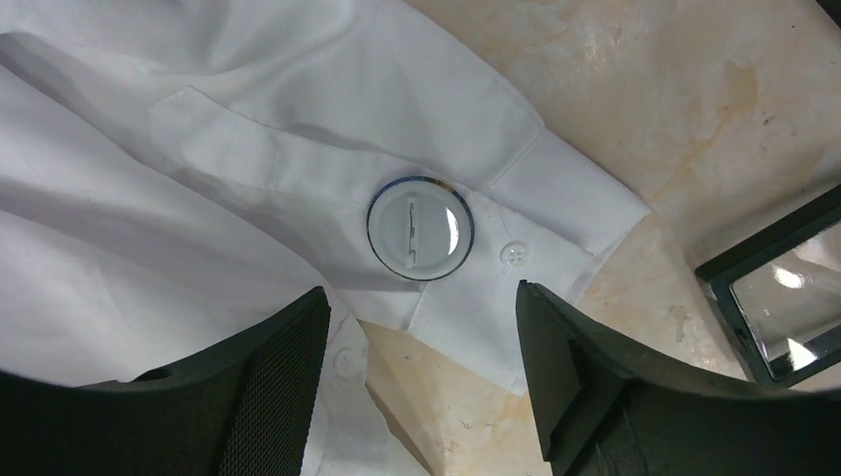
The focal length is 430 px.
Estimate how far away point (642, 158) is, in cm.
16.4
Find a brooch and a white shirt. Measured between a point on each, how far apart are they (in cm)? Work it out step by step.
Brooch: pixel (420, 226), depth ≈ 16.9 cm
White shirt: pixel (199, 149), depth ≈ 15.5 cm
Offset across the image ≈ 8.5 cm
Depth offset = 16.9 - 15.5 = 1.4 cm
Total distance = sqrt(offset across the image^2 + depth offset^2) = sqrt(8.5^2 + 1.4^2) = 8.6 cm
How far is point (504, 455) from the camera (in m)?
0.221
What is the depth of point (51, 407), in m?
0.041
